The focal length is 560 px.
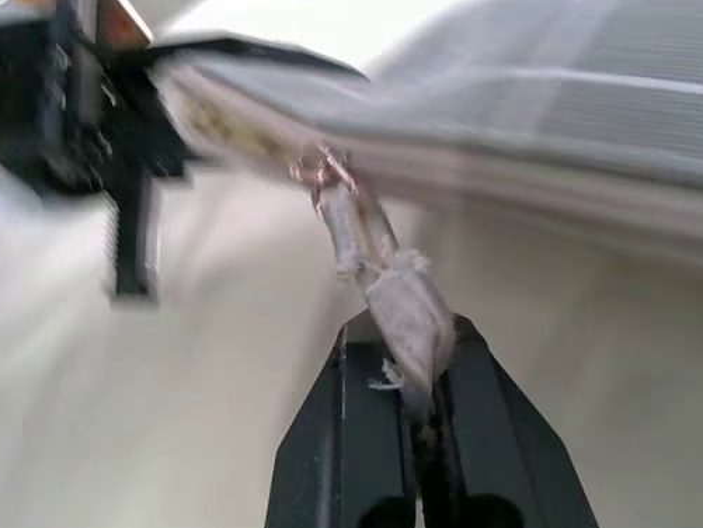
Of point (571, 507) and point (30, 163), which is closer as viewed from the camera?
point (571, 507)

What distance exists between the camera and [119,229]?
6.71 inches

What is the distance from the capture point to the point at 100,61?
0.536ft

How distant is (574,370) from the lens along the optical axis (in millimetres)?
107

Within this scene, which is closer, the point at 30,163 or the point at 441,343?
the point at 441,343

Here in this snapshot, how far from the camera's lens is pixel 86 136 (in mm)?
165

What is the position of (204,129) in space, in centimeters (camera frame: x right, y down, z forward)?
(-3.3, -3.0, 12.7)

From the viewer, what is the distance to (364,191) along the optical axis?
94 mm

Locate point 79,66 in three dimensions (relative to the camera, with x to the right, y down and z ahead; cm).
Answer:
(-7.7, -5.6, 16.1)

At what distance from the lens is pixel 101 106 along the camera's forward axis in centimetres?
16.9

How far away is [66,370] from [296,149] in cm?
19.6

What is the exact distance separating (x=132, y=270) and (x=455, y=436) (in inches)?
5.28

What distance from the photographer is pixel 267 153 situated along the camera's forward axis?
113 mm

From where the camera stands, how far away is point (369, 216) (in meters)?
0.09

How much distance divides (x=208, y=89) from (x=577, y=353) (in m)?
0.10
